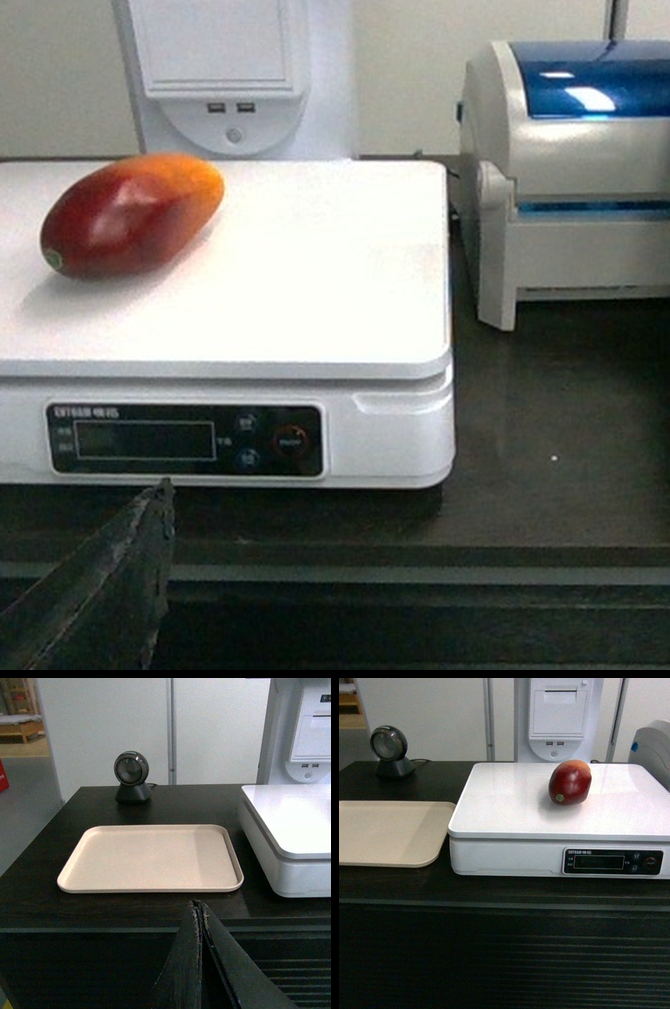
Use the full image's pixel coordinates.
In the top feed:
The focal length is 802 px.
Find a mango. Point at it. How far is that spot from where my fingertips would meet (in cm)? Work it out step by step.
Where the fingertips would meet: at (484, 510), depth ≈ 10.1 cm
Mango: at (131, 214), depth ≈ 41.5 cm
Forward = object depth − fingertip depth = 41.5 − 10.1 = 31.4 cm
Right of the fingertips ≈ -15.5 cm
Down from the fingertips ≈ -8.3 cm
Distance = √(forward² + right² + down²) = √(31.4² + (-15.5)² + (-8.3)²) = 36.0 cm
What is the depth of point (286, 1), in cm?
58.7
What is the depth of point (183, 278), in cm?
43.7
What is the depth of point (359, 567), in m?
0.39
